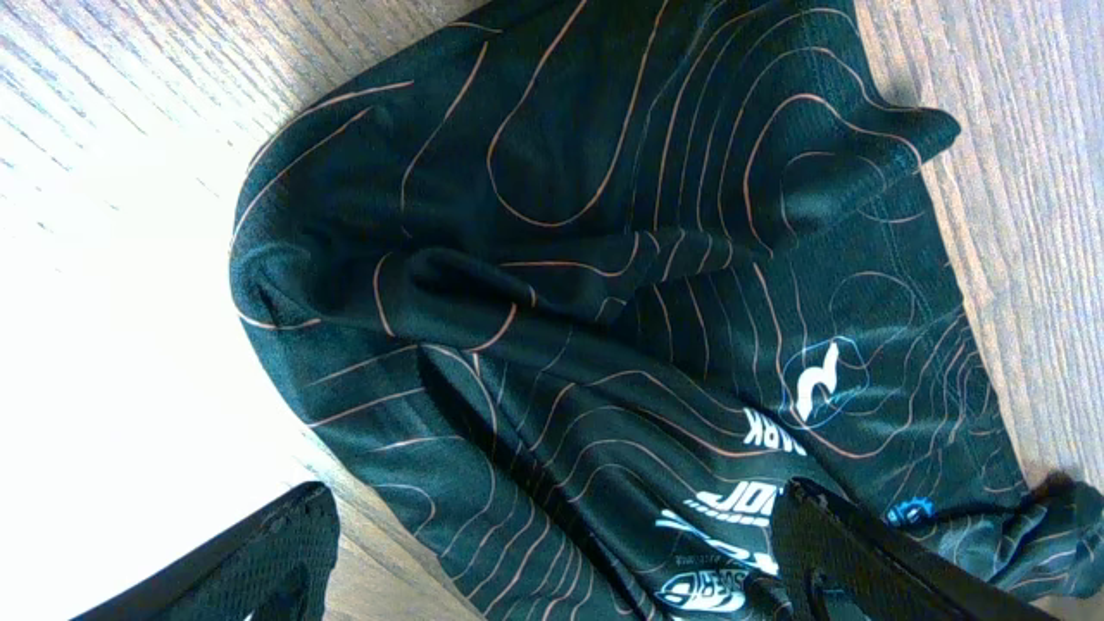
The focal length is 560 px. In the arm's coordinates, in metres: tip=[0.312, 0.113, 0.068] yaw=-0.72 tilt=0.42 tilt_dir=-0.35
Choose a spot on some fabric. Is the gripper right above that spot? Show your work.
Fabric: pixel (599, 299)
Where the gripper would land: (455, 355)
Offset right in the picture ≈ 0.046 m
Offset up in the picture ≈ 0.011 m
Picture right, in the arm's axes = (cos(yaw), sin(yaw)) = (cos(-0.72), sin(-0.72)) = (0.752, -0.659)
Picture up, in the arm's axes = (-sin(yaw), cos(yaw)) = (0.659, 0.752)
Move = offset right * picture right + offset up * picture up = 0.046 * (0.752, -0.659) + 0.011 * (0.659, 0.752) = (0.042, -0.022) m
Target = tip + move = (0.312, 0.113) + (0.042, -0.022) = (0.354, 0.091) m
Distance to move = sqrt(0.042^2 + (-0.022)^2) = 0.047 m
Lined up (within 0.02 m)? 0.047 >= 0.02, so no
